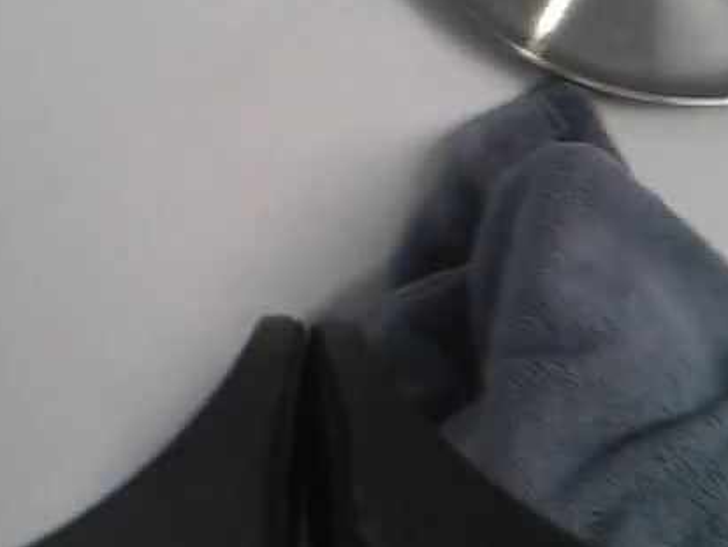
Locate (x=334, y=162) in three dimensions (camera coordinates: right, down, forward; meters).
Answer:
(-0.012, -0.048, 0.370)

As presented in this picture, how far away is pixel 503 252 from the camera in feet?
0.980

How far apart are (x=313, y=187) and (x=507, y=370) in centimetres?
13.6

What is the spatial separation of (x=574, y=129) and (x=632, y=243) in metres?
0.091

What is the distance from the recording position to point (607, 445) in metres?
0.246

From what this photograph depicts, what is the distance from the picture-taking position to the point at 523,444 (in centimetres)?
25.0

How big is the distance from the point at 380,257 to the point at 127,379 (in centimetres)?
11.4

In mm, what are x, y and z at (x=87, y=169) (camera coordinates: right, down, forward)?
(-118, -44, 360)

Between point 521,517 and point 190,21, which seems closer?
point 521,517

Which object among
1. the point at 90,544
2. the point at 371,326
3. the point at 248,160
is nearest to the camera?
the point at 90,544

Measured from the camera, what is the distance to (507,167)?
1.093 ft

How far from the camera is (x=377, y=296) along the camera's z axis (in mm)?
361

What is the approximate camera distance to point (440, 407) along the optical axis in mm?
305

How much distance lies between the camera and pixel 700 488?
0.238 metres

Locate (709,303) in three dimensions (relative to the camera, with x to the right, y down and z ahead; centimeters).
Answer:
(11.1, 0.9, 29.3)

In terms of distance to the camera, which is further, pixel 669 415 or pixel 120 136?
pixel 120 136

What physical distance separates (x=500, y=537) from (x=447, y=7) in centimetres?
34.9

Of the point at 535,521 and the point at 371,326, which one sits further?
the point at 371,326

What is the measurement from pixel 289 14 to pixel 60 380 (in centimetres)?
18.5

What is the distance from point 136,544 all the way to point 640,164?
35.4cm

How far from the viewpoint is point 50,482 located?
0.340 meters

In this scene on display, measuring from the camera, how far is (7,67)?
1.199 feet

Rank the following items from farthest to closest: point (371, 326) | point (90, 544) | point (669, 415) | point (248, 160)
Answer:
point (248, 160)
point (371, 326)
point (669, 415)
point (90, 544)
